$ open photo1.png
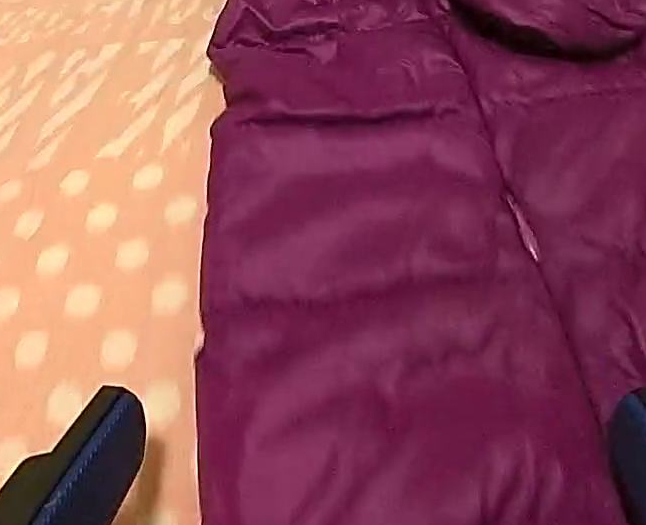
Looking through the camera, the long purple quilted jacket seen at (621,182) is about 140 millimetres away.
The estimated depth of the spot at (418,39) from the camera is 182 millimetres.
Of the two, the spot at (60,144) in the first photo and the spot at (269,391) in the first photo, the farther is the spot at (60,144) in the first photo.
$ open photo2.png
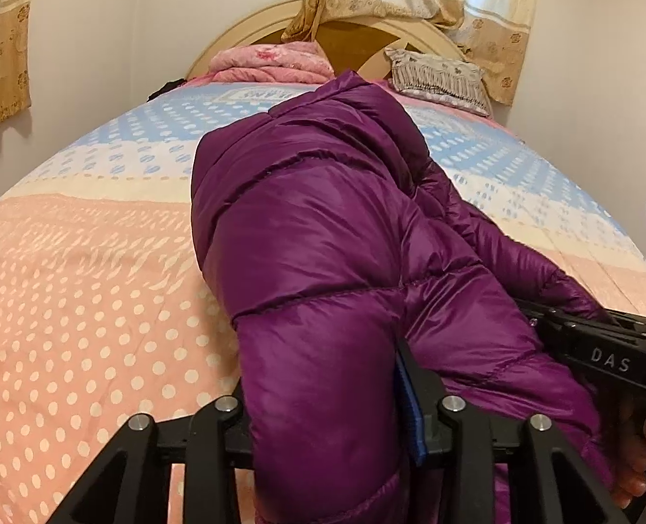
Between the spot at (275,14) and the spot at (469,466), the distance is 1946 millimetres.
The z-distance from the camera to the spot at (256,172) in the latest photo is 113 millimetres.
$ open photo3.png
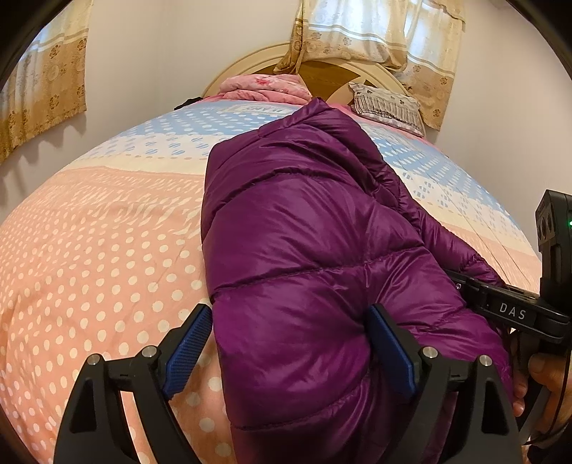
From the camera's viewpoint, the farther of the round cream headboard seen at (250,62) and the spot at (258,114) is the round cream headboard seen at (250,62).
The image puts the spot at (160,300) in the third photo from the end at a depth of 154 millimetres.
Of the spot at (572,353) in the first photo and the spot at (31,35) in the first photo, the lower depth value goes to the spot at (572,353) in the first photo.
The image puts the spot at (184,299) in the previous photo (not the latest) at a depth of 223 millimetres.
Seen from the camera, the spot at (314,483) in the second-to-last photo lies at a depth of 65 millimetres.
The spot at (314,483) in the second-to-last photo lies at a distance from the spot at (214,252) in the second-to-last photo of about 90 millimetres.
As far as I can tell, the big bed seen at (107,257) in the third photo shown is 170 millimetres from the camera.
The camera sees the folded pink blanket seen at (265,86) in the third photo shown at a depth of 1056 millimetres.
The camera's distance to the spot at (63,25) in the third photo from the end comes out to 251 millimetres.
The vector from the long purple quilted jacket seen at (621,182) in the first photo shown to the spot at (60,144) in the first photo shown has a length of 174 millimetres.
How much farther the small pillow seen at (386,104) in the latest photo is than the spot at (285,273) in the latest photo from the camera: 1136 millimetres.
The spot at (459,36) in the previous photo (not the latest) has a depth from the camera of 1322 millimetres.
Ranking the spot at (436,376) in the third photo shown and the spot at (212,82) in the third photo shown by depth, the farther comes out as the spot at (212,82) in the third photo shown.
